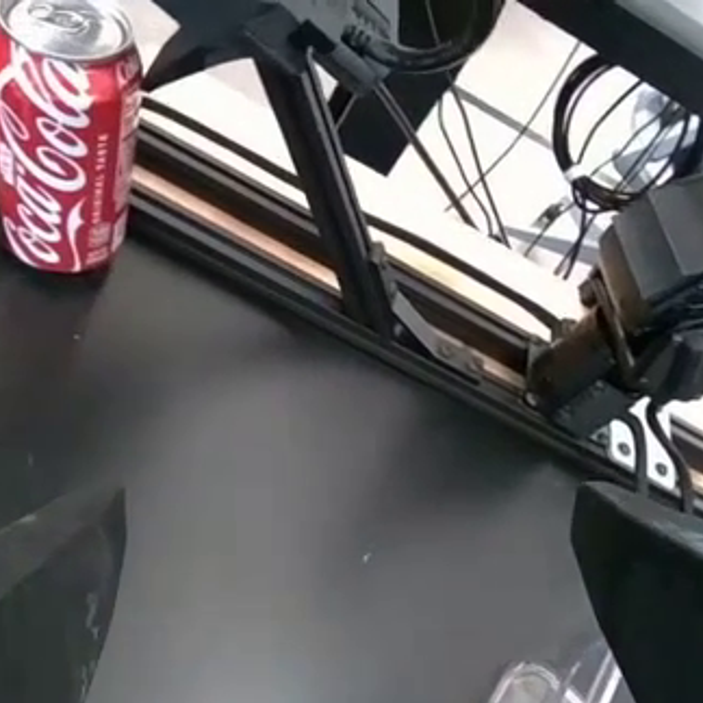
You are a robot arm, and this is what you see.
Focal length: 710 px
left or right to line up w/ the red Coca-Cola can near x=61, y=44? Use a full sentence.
To line up with the red Coca-Cola can near x=61, y=44, the gripper must shift left.
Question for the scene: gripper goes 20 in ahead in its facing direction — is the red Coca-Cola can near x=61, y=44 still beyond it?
No.
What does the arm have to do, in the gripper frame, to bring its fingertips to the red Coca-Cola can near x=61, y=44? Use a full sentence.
Measured from the fingertips in the gripper frame, the red Coca-Cola can near x=61, y=44 lies 3.9 in to the left, 3.5 in up and 8.5 in forward.
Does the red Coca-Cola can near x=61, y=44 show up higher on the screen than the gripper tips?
Yes.
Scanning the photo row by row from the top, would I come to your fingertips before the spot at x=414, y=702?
Yes.
